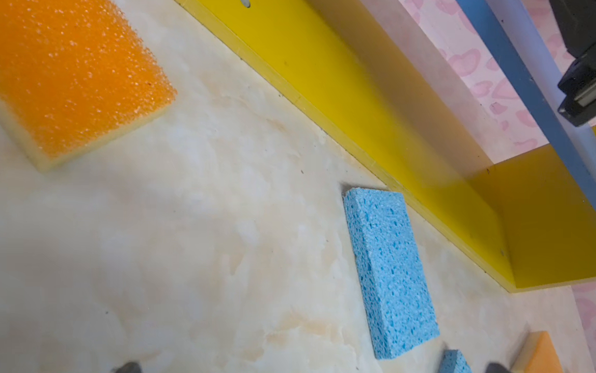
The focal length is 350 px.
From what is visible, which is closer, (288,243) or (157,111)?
(157,111)

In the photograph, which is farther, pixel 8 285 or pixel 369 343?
pixel 369 343

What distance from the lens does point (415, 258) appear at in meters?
0.303

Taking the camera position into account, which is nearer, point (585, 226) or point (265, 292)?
point (265, 292)

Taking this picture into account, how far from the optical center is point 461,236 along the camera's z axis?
15.20 inches

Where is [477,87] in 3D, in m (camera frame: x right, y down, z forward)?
(0.365, -0.189, 0.691)

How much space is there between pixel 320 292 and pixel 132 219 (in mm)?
126

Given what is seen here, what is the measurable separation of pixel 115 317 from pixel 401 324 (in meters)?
0.195

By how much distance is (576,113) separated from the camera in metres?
0.180

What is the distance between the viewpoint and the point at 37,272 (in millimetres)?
141

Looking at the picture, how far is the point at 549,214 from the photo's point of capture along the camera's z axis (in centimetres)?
45.7

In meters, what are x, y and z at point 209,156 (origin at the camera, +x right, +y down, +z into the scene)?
(-0.053, -0.017, 0.211)

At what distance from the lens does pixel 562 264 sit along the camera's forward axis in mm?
422

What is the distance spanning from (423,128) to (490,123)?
1.262 feet

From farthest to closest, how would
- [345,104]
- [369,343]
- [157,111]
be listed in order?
[345,104] → [369,343] → [157,111]

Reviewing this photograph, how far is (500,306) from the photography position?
42.8 centimetres

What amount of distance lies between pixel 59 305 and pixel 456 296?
0.346 metres

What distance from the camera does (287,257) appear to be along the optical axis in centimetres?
22.6

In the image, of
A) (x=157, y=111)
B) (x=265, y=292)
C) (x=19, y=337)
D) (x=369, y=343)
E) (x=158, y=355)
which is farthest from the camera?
(x=369, y=343)

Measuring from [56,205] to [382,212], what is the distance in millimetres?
224

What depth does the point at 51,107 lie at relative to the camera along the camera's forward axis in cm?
14.7

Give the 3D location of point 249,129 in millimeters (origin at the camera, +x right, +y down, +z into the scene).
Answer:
(-33, -36, 238)

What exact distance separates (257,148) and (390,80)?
221 mm
